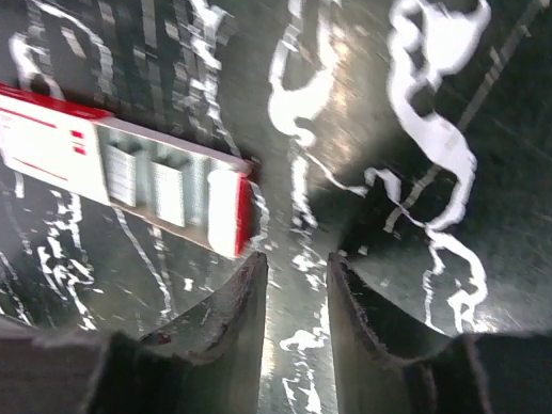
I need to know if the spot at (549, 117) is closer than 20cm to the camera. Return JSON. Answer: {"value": true}
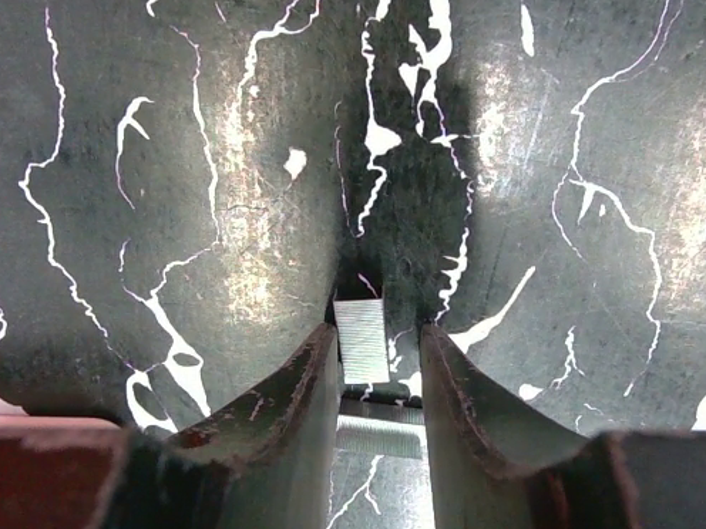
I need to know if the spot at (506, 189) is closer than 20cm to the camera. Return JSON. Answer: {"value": true}
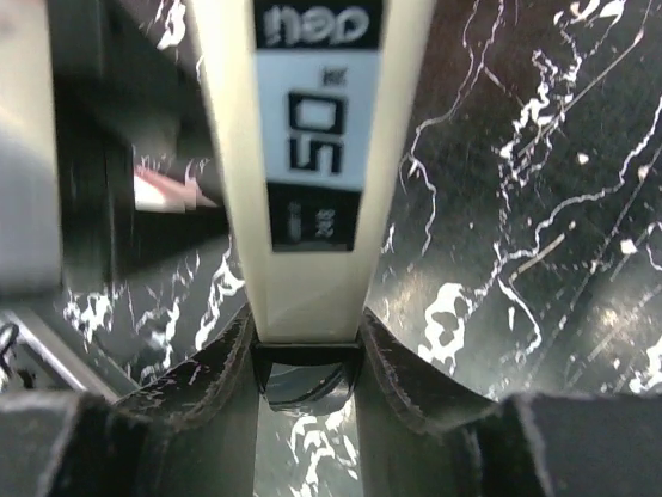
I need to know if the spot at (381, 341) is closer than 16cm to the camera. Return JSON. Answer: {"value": true}
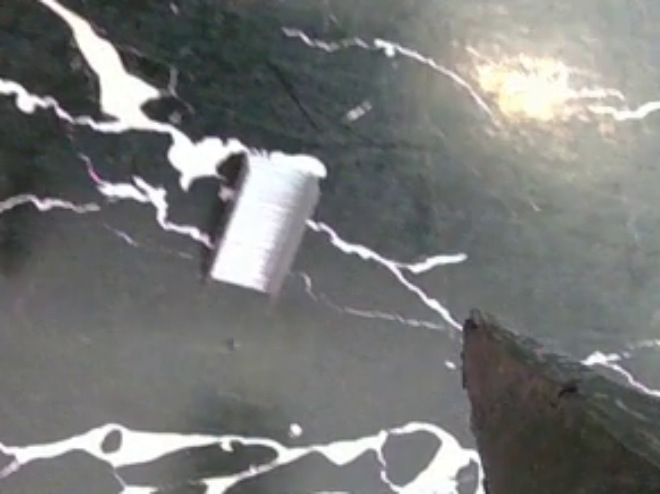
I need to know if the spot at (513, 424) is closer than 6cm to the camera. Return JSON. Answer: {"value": false}
